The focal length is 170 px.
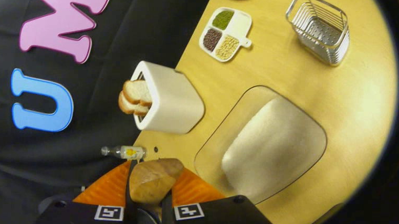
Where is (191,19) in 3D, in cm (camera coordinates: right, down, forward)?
(-0.9, -41.9, 59.5)

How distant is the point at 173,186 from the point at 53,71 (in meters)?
0.63

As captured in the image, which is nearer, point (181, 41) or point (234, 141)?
point (234, 141)

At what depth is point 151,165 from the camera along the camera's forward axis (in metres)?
0.10

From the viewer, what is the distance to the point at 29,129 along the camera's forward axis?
49.6cm

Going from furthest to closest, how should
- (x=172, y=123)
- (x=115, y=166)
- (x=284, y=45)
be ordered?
(x=115, y=166) → (x=172, y=123) → (x=284, y=45)

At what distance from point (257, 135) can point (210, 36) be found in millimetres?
342

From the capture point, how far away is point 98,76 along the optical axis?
539 mm

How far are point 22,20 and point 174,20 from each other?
59.4 centimetres

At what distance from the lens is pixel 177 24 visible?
0.58 metres

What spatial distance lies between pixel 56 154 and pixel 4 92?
448 mm

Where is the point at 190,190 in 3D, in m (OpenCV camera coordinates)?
(-0.002, 0.059, 0.102)

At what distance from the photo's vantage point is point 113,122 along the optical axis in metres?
0.72

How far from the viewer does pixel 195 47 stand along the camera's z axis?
0.53 metres

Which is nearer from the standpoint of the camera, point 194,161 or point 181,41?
point 194,161

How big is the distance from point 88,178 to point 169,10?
1.06m

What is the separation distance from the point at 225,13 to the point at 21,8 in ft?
2.30

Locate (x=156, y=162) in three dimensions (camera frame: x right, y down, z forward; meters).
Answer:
(-0.026, 0.039, 0.106)

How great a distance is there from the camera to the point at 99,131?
0.71 meters

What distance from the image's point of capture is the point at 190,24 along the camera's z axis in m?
0.61

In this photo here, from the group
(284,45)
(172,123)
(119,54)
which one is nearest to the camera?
(284,45)

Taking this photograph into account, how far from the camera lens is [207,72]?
0.48 metres

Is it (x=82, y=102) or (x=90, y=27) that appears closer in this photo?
(x=90, y=27)
